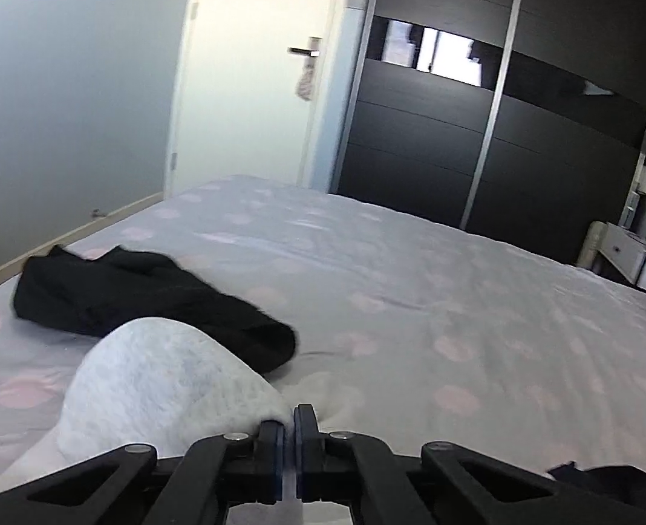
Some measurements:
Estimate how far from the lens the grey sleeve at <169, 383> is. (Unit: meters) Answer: 0.151
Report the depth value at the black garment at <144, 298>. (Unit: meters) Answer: 0.501
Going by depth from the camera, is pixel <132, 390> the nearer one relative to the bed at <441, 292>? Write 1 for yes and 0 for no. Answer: 1
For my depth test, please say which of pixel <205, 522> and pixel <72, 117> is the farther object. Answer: pixel <72, 117>
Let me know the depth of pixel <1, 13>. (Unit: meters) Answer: 1.022
